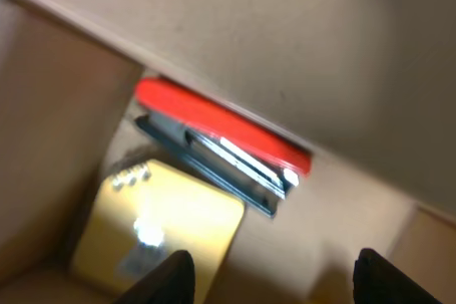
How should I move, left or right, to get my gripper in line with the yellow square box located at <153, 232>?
Left
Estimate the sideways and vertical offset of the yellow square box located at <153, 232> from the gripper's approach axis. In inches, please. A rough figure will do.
3 inches to the left, 2 inches down
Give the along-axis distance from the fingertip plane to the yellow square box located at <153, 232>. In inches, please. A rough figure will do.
About 3 inches
